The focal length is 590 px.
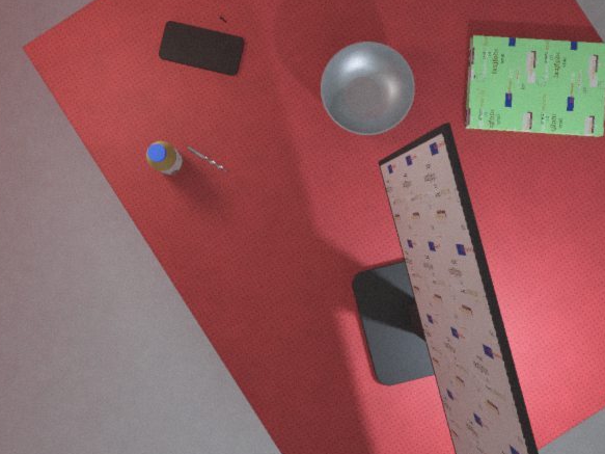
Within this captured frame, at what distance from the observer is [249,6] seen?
1127 mm

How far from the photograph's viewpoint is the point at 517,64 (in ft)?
3.747

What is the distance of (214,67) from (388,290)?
1.756 feet

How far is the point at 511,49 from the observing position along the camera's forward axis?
44.94 inches

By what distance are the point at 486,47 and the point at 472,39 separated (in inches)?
1.14

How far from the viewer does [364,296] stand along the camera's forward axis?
113.1cm

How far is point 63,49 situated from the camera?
110.5 cm

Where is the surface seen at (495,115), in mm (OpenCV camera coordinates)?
(358, -207, 1140)

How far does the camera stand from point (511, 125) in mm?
1141

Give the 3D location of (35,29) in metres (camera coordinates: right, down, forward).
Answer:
(-0.881, -0.653, 1.886)

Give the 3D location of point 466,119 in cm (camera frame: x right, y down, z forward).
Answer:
(30.9, -20.3, 115.2)

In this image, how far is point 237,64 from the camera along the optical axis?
111.8 centimetres

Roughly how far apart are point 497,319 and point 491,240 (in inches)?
20.91

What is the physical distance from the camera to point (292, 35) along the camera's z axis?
113.2 cm

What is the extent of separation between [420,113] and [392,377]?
1.638 feet

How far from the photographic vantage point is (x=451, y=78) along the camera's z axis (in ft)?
3.778

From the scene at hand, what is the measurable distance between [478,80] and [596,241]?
374mm

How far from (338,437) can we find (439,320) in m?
0.387
